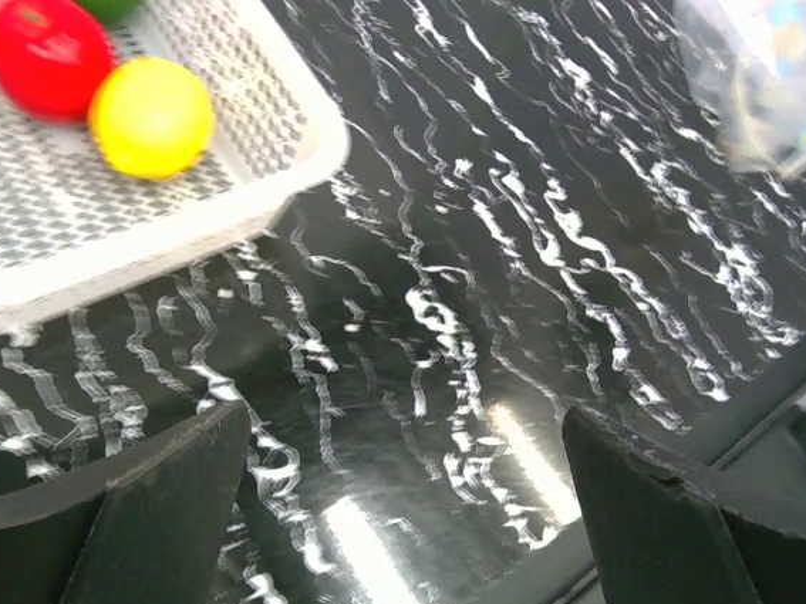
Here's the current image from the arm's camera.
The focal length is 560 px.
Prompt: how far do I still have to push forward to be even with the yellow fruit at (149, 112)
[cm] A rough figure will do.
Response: About 25 centimeters, forward only.

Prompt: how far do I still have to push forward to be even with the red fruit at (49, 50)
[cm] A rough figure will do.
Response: About 28 centimeters, forward only.

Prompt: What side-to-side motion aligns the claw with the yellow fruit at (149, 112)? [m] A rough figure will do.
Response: I'd say 0.16 meters left.

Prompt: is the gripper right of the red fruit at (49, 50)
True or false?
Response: True.

